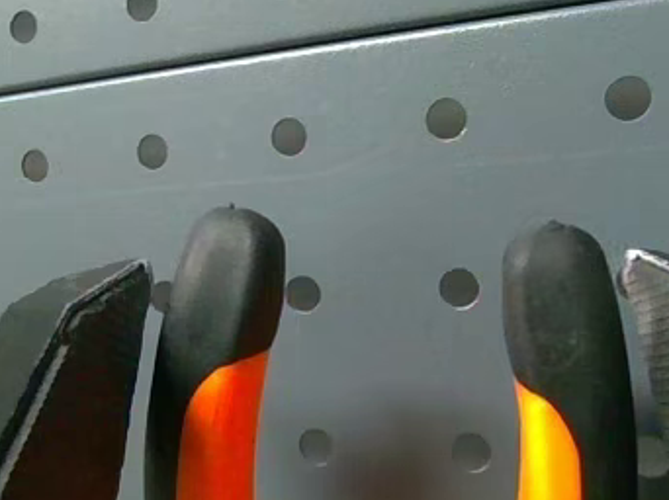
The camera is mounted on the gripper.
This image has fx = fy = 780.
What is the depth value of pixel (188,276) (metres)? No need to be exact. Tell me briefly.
Pixel (188,276) lies at roughly 0.09 metres from the camera.
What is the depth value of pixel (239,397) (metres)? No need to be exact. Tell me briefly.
Pixel (239,397) lies at roughly 0.09 metres from the camera.
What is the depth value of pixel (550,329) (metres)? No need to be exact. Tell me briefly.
Pixel (550,329) lies at roughly 0.09 metres from the camera.
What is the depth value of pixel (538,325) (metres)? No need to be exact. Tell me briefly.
Pixel (538,325) lies at roughly 0.09 metres from the camera.
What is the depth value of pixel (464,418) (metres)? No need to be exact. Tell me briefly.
Pixel (464,418) lies at roughly 0.14 metres from the camera.
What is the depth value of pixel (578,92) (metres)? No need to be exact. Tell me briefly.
Pixel (578,92) lies at roughly 0.13 metres from the camera.
